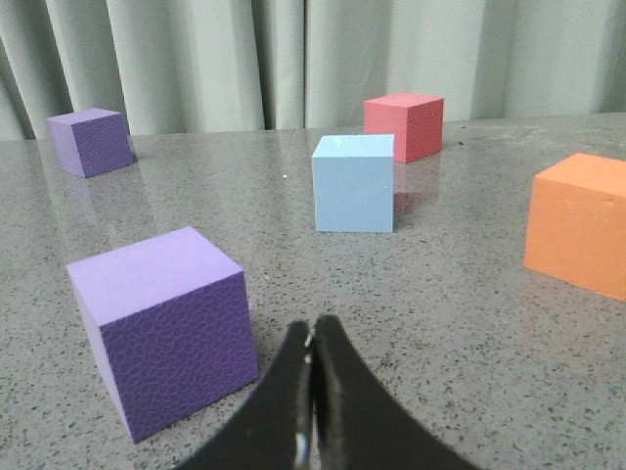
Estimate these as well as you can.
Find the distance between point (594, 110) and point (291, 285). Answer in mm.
572

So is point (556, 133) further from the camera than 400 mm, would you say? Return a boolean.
true

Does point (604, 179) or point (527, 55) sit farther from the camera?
point (527, 55)

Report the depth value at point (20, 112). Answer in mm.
716

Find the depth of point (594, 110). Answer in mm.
667

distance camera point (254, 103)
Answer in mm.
683

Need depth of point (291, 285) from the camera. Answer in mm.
308

